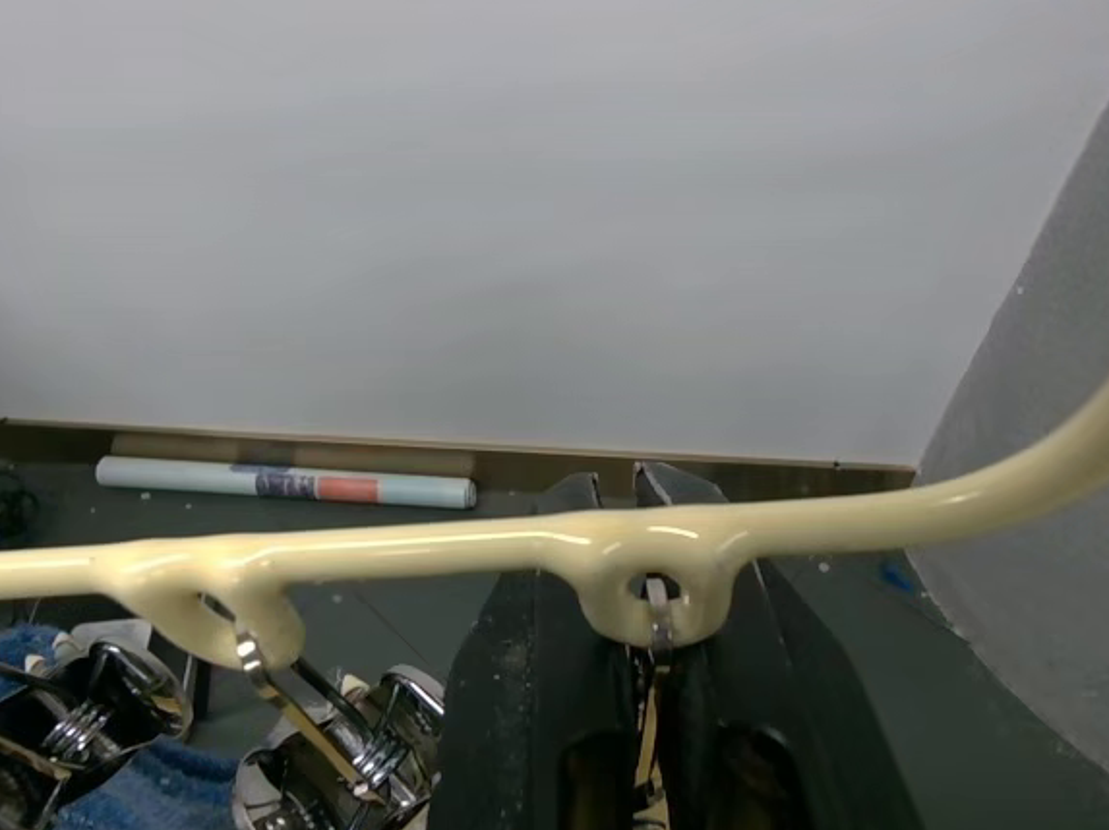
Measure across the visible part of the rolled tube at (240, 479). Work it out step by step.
Physical size ~ 58.9 cm
Endpoints: (95, 471), (475, 494)
Apparent size = sqrt((475 - 95)**2 + (494 - 471)**2) = 381 px
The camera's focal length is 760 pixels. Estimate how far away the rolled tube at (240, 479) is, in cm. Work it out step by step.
Distance from the camera = focal length * physical size / apparent size = 760 * 58.9 / 381 = 117.5 cm
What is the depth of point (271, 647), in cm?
7.1
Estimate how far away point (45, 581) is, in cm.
6.9
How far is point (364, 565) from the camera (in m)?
0.066
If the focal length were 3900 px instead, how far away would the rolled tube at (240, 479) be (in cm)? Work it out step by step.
Distance from the camera = focal length * physical size / apparent size = 3900 * 58.9 / 381 = 602.9 cm
